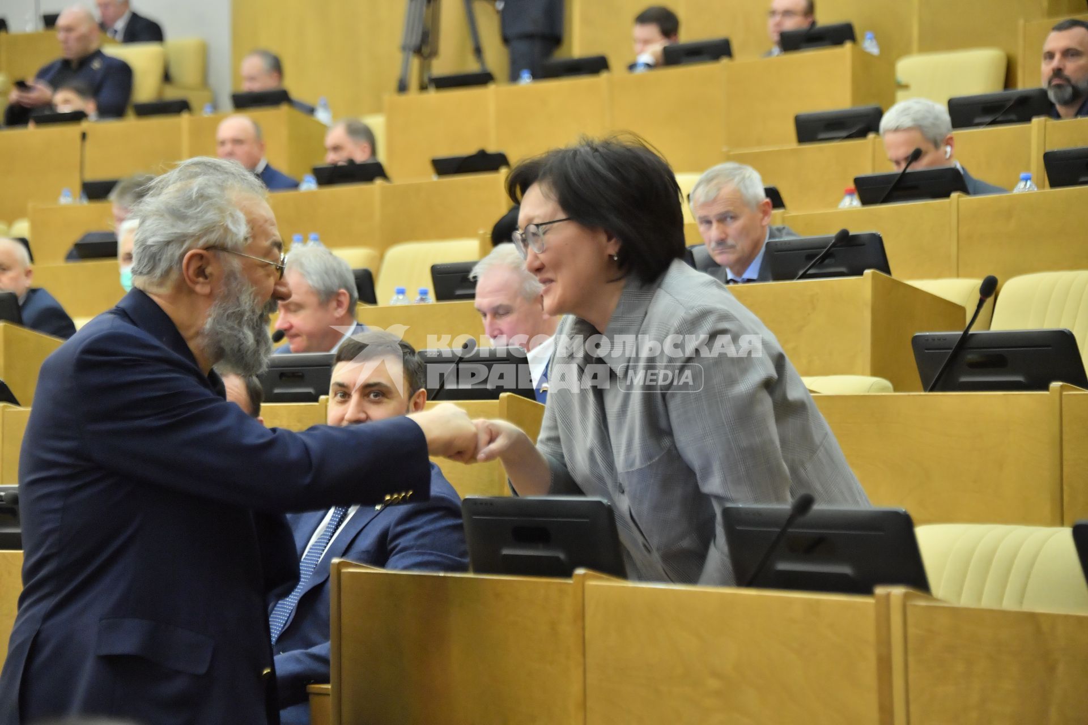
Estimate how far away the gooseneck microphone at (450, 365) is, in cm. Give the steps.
Edges: (468, 337), (468, 399)
Physical span across the line of sight ≈ 15.1 cm
Apparent span = 399 - 337 = 62 px
Focal length ≈ 1230 px
Distance from the camera = focal length · physical span / apparent span = 1230 · 15.1 / 62 = 299.6 cm
